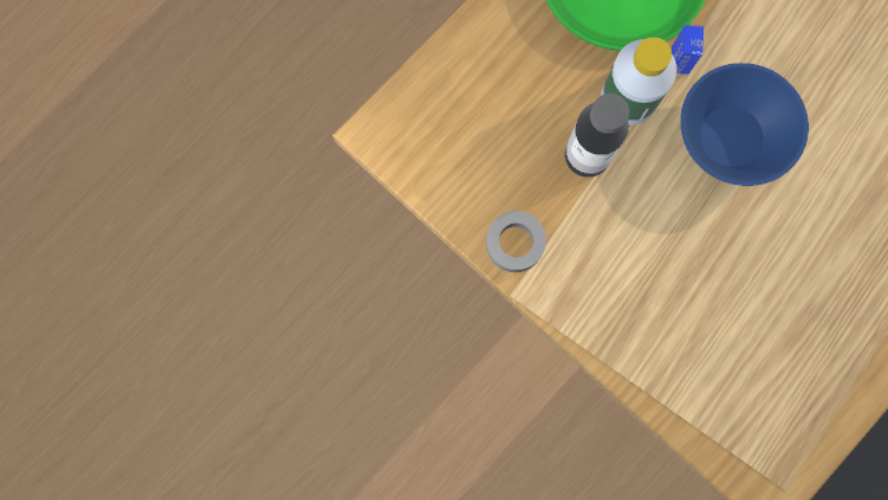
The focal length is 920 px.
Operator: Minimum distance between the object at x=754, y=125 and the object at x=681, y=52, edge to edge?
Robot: 1.5 centimetres.
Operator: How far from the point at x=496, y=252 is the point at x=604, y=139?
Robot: 14.8 centimetres.
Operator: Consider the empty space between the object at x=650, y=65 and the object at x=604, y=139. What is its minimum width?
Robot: 2.0 centimetres.
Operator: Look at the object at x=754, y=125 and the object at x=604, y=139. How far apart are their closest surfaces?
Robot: 5.7 centimetres.
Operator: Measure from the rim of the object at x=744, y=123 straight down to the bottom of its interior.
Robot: 4.0 centimetres.
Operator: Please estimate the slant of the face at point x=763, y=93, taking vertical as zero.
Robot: 33 deg.
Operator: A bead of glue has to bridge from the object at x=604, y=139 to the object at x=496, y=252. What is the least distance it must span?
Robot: 6.1 centimetres.
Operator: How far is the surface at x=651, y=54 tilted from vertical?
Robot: 90 deg.
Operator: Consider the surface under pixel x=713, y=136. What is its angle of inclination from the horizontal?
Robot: 0 deg.
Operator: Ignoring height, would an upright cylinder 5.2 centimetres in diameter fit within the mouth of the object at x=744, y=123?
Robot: Yes.
